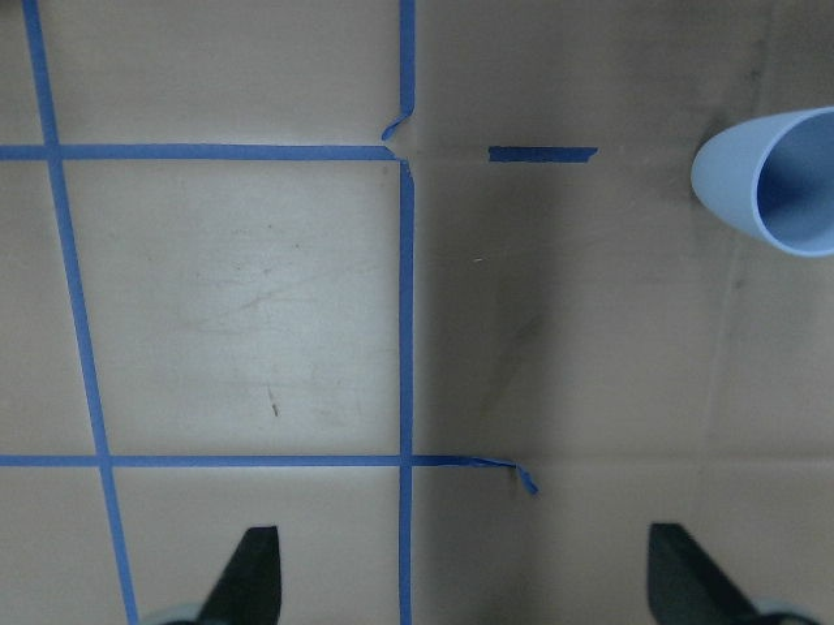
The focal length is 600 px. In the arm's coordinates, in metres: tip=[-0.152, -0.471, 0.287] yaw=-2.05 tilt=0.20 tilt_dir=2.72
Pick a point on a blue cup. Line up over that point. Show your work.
Blue cup: at (786, 172)
Where the gripper would land: (432, 273)
Gap right in the image ≈ 0.233 m
Gap up in the image ≈ 0.072 m
Image right, in the arm's axes = (cos(yaw), sin(yaw)) = (cos(-2.05), sin(-2.05)) = (-0.461, -0.887)
Image up, in the arm's axes = (-sin(yaw), cos(yaw)) = (0.887, -0.461)
Move = gap right · image right + gap up · image up = 0.233 · (-0.461, -0.887) + 0.072 · (0.887, -0.461) = (-0.044, -0.240) m
Target = tip + move = (-0.152, -0.471) + (-0.044, -0.240) = (-0.196, -0.711) m
Distance to move = √((-0.044)² + (-0.240)²) = 0.244 m
Lined up already (within 0.02 m)? 0.244 ≥ 0.02, so no
